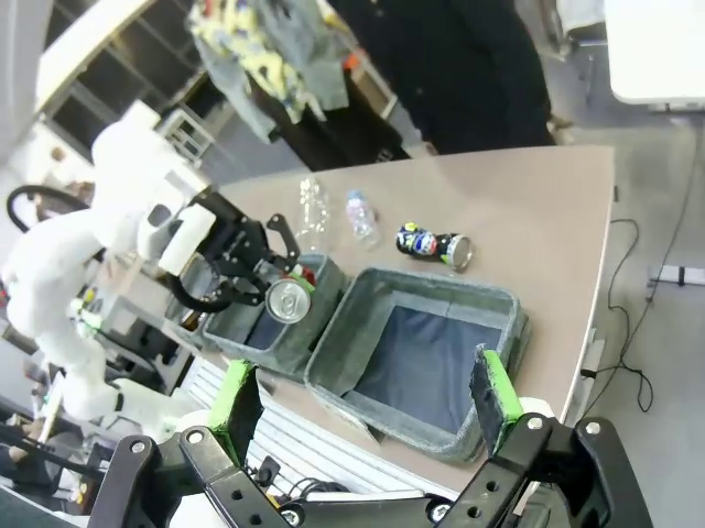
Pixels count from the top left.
**Find the depth of the dark can at x=435, y=244. Measure in inches. Just the number.**
25

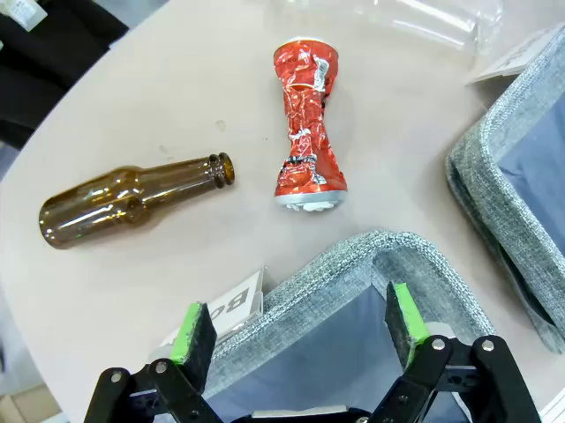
**Find the depth of point x=127, y=192. Measure in inches. Just the number.**
9

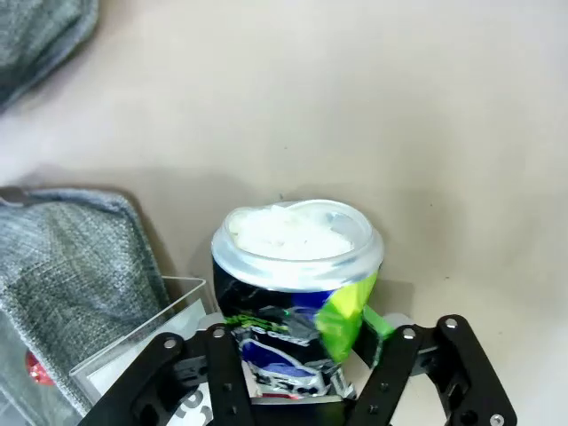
**Find the depth of the dark printed can at x=296, y=292. Measure in inches. Just the number.**
4

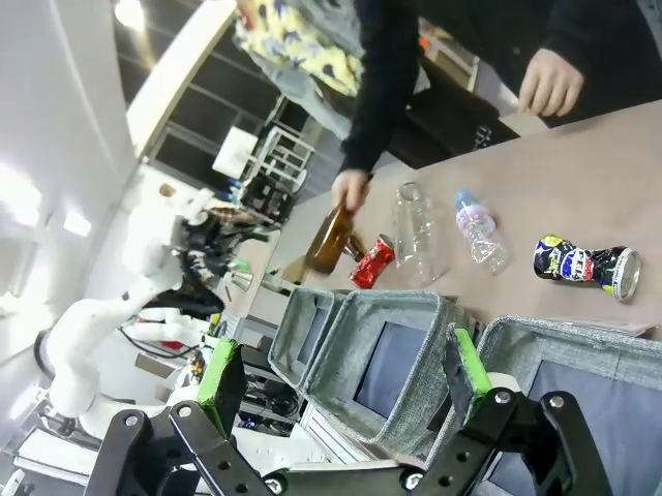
**Find the depth of the dark printed can at x=579, y=264. Measure in inches. Just the number.**
14

